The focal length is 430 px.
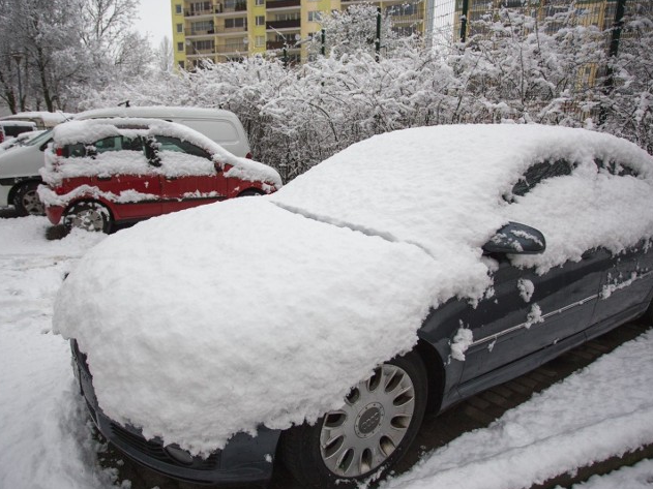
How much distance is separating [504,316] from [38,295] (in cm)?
430

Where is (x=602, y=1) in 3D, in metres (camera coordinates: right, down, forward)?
(3.87, -3.41, 6.00)

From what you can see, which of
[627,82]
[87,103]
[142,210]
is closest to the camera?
[627,82]

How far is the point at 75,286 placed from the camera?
2224mm

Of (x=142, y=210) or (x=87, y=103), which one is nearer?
(x=142, y=210)

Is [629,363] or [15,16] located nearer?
[629,363]

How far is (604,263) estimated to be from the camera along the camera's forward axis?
2.81m

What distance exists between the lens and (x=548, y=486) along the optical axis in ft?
6.69

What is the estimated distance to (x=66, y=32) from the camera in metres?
21.2

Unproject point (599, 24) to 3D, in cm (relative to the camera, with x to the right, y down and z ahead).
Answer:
(383, -310, 602)

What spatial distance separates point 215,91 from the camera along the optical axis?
1059 cm

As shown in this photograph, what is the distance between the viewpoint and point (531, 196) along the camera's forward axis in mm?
2613

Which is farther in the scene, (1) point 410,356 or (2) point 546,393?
(2) point 546,393

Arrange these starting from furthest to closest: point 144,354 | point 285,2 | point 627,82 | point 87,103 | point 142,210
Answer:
point 285,2
point 87,103
point 142,210
point 627,82
point 144,354

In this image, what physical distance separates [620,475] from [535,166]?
1.73 m

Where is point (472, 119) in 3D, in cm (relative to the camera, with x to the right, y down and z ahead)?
(231, -199, 678)

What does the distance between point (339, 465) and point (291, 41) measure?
169ft

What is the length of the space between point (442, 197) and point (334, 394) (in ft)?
4.24

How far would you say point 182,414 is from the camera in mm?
1577

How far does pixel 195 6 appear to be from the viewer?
54.3m

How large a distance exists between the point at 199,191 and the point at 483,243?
201 inches

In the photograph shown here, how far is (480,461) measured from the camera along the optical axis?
82.5 inches

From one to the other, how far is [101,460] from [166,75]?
52.5ft
